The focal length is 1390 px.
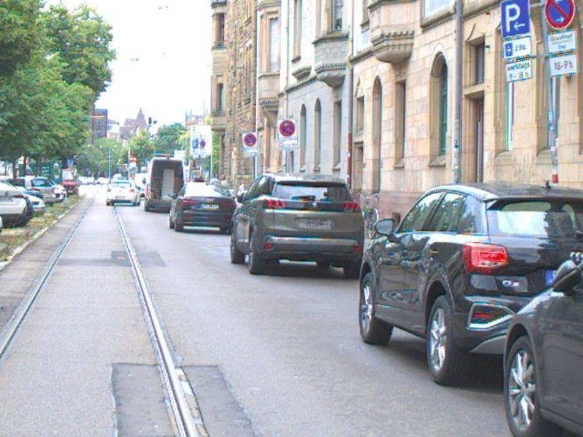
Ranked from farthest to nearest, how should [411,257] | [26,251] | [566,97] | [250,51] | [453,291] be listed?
[250,51]
[26,251]
[566,97]
[411,257]
[453,291]

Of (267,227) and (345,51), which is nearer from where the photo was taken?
(267,227)

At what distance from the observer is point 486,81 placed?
25.8 m

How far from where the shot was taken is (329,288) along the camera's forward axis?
64.7 feet

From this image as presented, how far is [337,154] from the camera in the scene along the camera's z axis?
42.7 meters

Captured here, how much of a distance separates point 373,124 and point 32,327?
23.7m

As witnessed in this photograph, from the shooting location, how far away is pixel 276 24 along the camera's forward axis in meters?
55.9

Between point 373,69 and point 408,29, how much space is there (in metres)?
4.60

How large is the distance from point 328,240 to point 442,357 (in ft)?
36.9

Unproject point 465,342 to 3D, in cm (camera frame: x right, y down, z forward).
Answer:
(129, 89, 1066)

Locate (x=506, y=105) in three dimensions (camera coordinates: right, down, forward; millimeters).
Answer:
(3796, -1928, 25248)

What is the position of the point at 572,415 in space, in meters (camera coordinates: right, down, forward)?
(1.60, 1.08, 8.23)

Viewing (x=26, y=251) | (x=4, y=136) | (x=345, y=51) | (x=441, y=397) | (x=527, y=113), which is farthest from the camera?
(x=4, y=136)

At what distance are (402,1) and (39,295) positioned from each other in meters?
16.6

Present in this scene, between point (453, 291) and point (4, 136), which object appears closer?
point (453, 291)

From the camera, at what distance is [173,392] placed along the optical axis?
9870mm

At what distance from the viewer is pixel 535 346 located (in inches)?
337

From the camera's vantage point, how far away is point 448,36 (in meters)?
28.6

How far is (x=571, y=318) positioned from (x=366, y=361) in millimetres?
4199

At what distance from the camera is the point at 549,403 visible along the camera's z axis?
27.4 feet

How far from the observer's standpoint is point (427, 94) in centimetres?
3049

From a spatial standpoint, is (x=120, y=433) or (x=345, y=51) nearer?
(x=120, y=433)

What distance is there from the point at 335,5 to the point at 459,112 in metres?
14.3
